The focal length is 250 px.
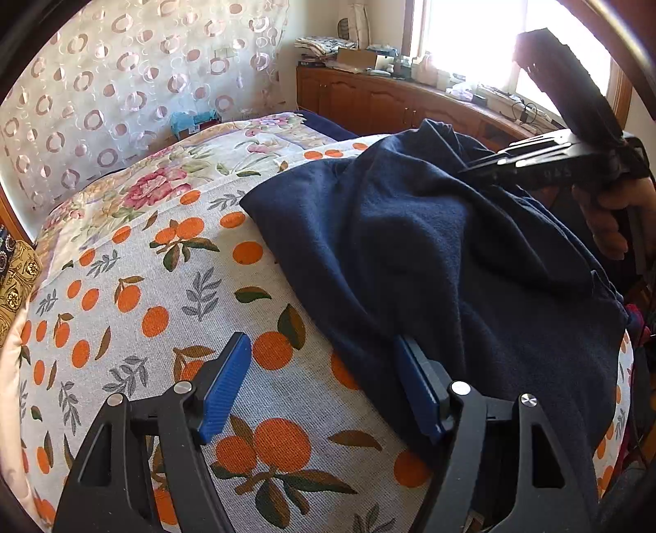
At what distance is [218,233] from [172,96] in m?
1.78

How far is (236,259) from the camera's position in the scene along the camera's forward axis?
0.512 ft

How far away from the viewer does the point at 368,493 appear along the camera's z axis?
0.259ft

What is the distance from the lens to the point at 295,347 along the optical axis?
12.3cm

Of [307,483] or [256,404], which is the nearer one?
[307,483]

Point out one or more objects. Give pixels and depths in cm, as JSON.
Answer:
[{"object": "orange-print sheet", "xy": [135, 295], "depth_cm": 13.5}]

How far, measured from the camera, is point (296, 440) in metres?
0.10

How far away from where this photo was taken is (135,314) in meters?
0.13

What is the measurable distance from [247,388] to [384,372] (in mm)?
65

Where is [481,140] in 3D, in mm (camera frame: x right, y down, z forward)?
(726, -623, 870)

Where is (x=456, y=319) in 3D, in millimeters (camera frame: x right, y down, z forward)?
(62, 20, 105)

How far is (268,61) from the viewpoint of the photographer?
1.31 metres

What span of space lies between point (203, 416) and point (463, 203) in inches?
6.77

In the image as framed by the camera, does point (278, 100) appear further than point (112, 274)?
Yes

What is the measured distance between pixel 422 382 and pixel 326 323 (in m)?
0.06

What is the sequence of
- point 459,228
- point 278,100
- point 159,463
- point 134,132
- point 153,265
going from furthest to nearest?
point 278,100, point 134,132, point 153,265, point 459,228, point 159,463

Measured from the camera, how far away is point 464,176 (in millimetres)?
159

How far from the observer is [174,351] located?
0.381 ft
